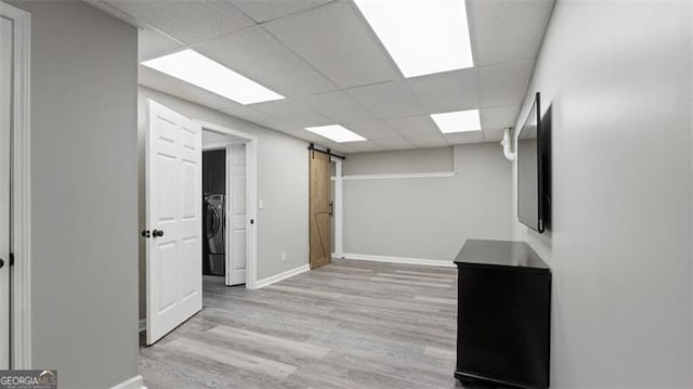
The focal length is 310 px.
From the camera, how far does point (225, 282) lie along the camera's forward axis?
15.6ft

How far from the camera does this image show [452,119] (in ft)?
13.4

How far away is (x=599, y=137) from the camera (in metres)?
1.05

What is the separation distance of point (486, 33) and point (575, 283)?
5.07 feet

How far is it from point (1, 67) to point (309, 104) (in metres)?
2.34

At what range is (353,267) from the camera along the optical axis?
588 cm

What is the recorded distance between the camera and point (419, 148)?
6.25m

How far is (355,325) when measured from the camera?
3.04 metres

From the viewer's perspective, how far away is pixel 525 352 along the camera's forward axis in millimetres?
1863

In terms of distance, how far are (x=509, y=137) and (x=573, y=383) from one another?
12.8ft

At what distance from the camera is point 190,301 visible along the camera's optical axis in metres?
3.23

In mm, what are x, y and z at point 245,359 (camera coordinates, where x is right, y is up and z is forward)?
(-787, -1280, 2383)

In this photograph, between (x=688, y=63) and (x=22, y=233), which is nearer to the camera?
(x=688, y=63)

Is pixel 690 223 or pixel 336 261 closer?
pixel 690 223

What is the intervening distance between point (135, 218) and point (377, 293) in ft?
10.0

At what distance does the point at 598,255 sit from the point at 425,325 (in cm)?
226

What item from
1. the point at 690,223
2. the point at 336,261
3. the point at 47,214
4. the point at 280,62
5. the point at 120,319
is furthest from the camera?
the point at 336,261

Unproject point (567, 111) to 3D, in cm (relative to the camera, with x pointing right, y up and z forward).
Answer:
(105, 40, 145)

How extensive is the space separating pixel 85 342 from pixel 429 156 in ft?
18.7

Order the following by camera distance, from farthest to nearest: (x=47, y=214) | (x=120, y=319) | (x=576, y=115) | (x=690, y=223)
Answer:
(x=120, y=319) → (x=47, y=214) → (x=576, y=115) → (x=690, y=223)

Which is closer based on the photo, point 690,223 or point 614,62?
point 690,223

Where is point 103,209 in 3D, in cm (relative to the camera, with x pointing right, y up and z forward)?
(-144, -9, 182)

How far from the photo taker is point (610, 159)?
0.96 metres
